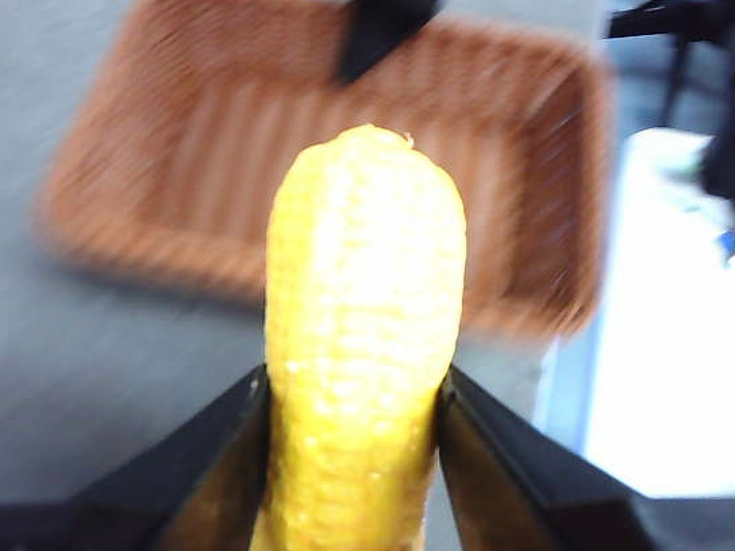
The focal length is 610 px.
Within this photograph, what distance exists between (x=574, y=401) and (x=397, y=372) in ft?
1.06

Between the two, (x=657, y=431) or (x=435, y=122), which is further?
(x=435, y=122)

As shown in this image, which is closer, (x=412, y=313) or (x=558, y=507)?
(x=558, y=507)

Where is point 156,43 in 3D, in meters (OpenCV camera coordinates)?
(-0.151, -0.165, 0.432)

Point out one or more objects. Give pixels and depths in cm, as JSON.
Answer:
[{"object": "brown wicker basket", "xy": [222, 138], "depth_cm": 48.1}, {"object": "yellow corn cob", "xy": [362, 338], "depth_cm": 11.1}]

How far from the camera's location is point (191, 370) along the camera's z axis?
422 mm

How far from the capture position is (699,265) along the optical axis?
1.495 feet

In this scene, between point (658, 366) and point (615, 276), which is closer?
point (658, 366)

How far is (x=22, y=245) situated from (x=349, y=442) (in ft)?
1.48

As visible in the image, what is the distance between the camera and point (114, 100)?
0.40m

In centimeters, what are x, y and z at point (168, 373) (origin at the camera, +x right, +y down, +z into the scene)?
(-13.7, 6.7, 42.1)

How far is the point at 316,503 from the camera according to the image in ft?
0.38

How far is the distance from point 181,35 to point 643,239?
37.7 centimetres

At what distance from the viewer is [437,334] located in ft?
0.39

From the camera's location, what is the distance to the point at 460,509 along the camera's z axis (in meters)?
0.12

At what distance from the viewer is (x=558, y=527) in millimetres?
82

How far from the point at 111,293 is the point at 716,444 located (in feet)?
1.39

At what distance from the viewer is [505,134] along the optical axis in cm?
49.8
